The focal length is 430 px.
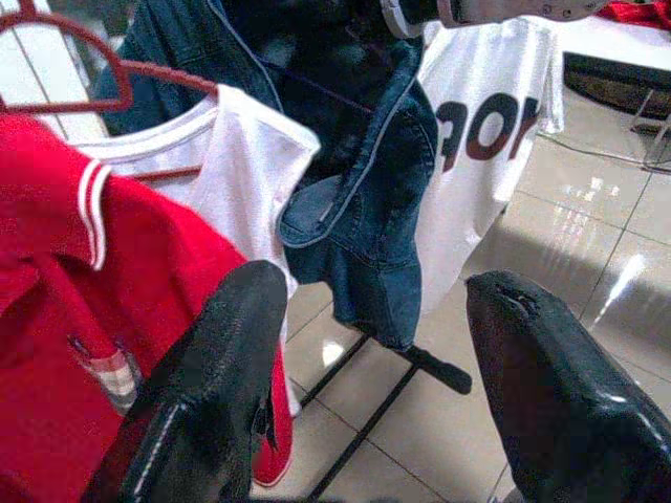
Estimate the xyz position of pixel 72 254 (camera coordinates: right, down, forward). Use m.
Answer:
(-0.121, 0.002, 0.193)

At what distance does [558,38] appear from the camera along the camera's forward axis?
550 millimetres

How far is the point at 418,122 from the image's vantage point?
33.1 centimetres

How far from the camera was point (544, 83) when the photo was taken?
1.907 feet

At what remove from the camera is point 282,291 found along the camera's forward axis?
0.10 m

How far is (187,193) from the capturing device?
310mm

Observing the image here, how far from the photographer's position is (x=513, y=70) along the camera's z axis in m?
0.56

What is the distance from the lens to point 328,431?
900mm

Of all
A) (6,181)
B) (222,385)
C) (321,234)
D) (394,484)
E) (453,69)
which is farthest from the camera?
(394,484)

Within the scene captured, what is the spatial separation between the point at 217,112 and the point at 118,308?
138mm

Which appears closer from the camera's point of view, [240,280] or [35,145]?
[240,280]

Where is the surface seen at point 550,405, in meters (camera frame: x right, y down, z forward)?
(0.033, 0.024, 0.065)

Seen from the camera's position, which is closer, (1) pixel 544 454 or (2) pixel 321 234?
(1) pixel 544 454

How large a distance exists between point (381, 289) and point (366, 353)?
60.8cm

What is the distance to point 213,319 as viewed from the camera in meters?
0.07

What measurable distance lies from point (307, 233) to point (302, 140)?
0.07m

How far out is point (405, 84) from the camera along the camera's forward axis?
303 mm

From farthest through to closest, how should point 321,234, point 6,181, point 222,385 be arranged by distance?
point 321,234
point 6,181
point 222,385

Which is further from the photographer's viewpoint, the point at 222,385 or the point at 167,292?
the point at 167,292

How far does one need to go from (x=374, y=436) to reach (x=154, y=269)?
80.0cm

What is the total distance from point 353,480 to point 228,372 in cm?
88.0

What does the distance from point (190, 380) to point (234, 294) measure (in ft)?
0.07

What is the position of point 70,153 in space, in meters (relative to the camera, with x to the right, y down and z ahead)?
(-0.116, -0.042, 0.184)
